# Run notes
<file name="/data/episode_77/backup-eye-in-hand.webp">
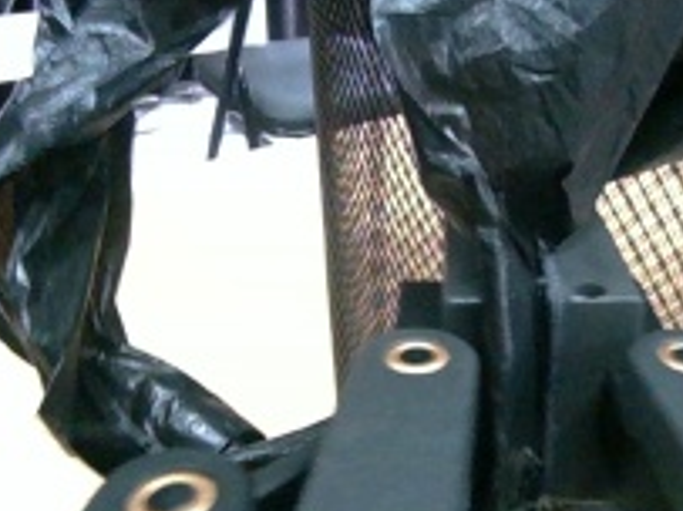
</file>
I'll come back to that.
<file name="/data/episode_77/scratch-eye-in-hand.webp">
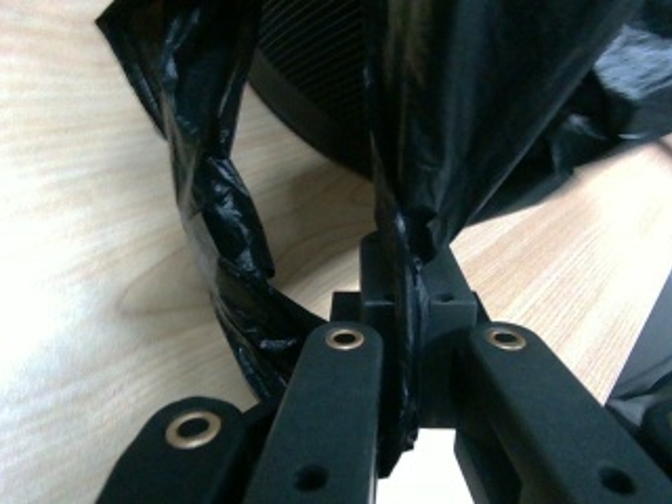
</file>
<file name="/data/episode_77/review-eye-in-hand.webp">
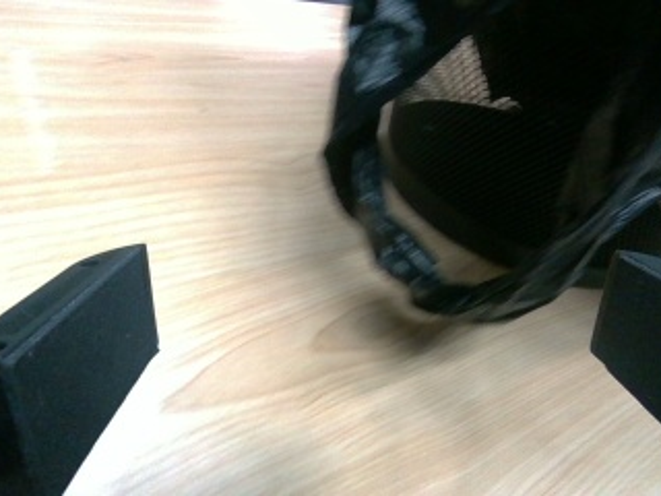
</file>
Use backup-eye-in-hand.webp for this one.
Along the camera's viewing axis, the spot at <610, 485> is 3.2 inches out.
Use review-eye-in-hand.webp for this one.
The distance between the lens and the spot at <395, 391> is 6.4 inches.
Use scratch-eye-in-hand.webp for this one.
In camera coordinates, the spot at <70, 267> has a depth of 5.0 inches.
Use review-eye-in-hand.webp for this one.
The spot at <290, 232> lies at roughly 8.6 inches from the camera.
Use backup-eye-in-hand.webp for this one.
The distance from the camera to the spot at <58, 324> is 5.2 inches.
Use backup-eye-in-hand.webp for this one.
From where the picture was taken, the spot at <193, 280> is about 18.5 inches away.
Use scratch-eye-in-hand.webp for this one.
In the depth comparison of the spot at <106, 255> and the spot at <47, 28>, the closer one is the spot at <106, 255>.
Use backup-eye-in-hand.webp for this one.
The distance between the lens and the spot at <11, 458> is 13.9 inches.
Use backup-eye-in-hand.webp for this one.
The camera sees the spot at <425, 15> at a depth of 3.3 inches.
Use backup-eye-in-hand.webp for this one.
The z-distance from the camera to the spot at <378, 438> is 2.5 inches.
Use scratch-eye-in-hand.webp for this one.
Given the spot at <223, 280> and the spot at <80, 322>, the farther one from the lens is the spot at <80, 322>.
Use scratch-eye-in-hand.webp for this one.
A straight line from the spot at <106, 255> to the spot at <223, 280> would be 2.4 inches long.
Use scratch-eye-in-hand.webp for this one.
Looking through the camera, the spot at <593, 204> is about 10.8 inches away.
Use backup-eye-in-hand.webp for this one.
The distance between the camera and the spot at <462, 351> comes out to 3.0 inches.
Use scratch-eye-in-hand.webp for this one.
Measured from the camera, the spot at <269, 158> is 7.2 inches away.
